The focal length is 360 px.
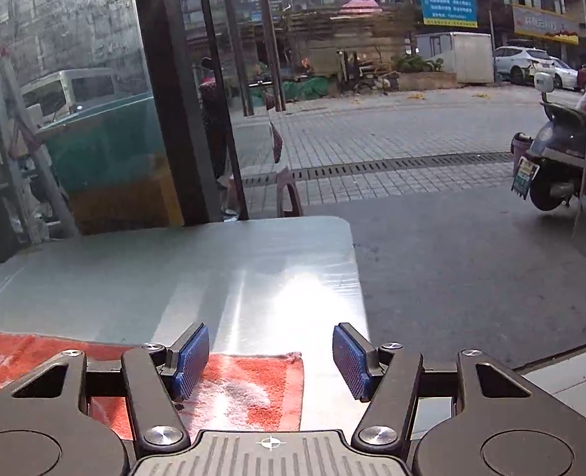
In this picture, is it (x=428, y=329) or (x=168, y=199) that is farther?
(x=428, y=329)

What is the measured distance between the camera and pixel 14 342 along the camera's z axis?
1.075 feet

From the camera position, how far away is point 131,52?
0.51 meters

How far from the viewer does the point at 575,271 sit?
1494 mm

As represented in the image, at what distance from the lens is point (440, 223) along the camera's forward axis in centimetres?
214.5

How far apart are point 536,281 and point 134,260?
1.75 m

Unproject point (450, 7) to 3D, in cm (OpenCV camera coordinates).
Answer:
(244.3, -349.1, 440.4)

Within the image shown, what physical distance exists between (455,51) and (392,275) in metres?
4.95

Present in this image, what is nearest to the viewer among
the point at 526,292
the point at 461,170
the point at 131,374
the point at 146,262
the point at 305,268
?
the point at 131,374

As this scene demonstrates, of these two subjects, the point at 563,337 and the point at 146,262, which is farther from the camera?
the point at 563,337

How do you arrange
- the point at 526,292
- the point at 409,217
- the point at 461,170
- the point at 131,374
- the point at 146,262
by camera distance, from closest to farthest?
the point at 131,374
the point at 146,262
the point at 526,292
the point at 409,217
the point at 461,170

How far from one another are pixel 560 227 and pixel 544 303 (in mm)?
846

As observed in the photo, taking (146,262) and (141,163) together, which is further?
(141,163)

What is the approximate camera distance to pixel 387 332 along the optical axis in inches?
55.39

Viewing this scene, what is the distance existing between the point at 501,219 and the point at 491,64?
14.245 ft

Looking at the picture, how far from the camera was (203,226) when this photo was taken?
0.58 m

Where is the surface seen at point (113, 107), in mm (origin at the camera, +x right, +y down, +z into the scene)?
(-311, -231, 558)

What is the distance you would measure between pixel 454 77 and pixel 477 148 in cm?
251.1

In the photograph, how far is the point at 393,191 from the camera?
2.68 meters

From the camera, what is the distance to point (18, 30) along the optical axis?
45.9 cm

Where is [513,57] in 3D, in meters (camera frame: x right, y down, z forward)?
(3.537, -2.850, 4.517)

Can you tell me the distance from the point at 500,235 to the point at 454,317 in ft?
2.64

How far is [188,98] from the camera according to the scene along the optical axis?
0.52 m
